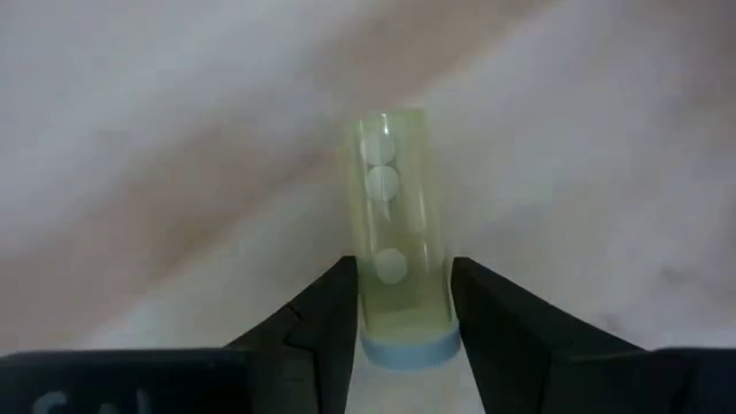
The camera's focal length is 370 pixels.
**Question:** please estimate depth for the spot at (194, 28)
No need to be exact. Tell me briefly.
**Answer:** Looks like 9 cm.

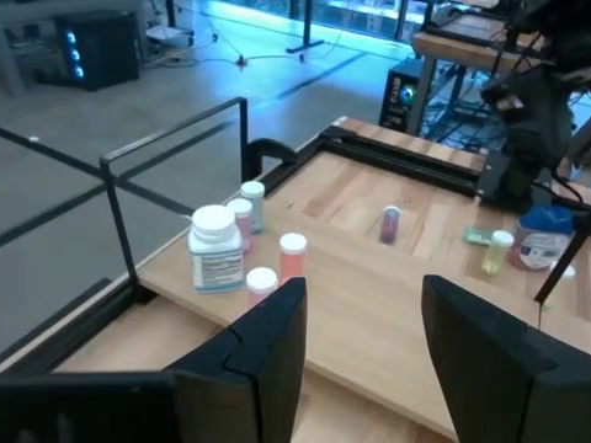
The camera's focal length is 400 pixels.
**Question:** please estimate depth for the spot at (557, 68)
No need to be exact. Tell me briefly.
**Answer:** Looks like 33 cm.

